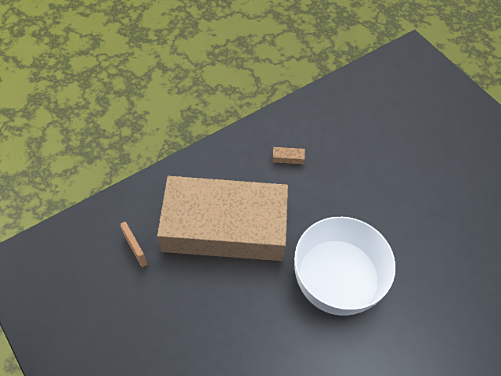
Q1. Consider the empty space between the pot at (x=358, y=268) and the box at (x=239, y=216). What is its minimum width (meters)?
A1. 0.017

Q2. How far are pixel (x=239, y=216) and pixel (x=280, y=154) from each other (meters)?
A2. 0.172

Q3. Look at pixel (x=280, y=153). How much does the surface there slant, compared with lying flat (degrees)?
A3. 1

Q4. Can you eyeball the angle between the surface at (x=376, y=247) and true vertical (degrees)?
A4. 12

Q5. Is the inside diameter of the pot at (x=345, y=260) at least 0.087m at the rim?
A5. yes

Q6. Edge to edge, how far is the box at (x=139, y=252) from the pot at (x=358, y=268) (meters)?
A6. 0.233

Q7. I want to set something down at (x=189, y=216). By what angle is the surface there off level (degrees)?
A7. 0

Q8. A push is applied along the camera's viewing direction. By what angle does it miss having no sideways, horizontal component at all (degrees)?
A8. 32

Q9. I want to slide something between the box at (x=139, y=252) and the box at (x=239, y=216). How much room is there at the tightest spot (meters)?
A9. 0.029

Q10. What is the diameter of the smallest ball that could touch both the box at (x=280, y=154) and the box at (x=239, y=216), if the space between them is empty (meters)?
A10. 0.081

